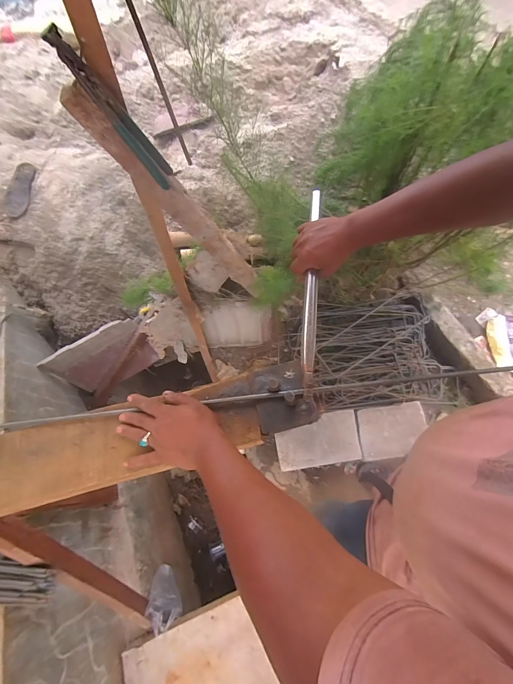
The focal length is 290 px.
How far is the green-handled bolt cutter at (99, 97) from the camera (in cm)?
44.1
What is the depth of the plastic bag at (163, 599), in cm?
111.2
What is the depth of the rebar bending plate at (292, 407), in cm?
45.1
